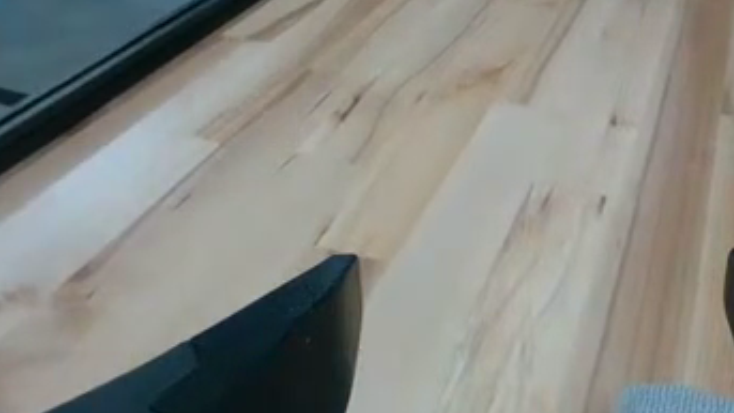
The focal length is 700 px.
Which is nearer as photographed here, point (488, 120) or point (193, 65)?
point (488, 120)

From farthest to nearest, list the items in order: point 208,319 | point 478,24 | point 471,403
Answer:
point 478,24 > point 208,319 > point 471,403

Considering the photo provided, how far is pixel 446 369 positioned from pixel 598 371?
5.7 centimetres

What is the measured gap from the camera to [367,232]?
33.0cm

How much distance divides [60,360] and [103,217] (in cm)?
8.8

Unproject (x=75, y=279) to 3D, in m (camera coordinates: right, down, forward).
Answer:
(-0.124, 0.031, 0.327)

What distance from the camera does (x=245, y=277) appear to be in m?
0.316

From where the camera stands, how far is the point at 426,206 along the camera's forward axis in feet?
1.111

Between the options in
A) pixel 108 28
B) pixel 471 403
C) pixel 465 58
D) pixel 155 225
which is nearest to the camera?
pixel 471 403

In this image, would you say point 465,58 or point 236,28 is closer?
point 465,58

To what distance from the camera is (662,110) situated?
38.4 centimetres

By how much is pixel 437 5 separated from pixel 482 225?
25.8 cm

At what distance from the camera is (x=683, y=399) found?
0.219 meters

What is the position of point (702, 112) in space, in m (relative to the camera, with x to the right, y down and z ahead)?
(0.196, -0.054, 0.378)

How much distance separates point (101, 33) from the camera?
8.300 ft

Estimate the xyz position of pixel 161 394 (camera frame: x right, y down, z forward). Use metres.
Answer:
(-0.018, 0.017, 0.068)

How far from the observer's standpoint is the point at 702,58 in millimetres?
426

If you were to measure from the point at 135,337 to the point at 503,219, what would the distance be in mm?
165

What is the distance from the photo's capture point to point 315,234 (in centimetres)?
33.2

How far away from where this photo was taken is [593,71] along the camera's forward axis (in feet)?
1.401

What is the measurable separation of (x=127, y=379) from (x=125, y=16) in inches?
109.72

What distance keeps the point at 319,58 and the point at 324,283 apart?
39.4 centimetres

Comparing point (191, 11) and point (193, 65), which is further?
point (191, 11)
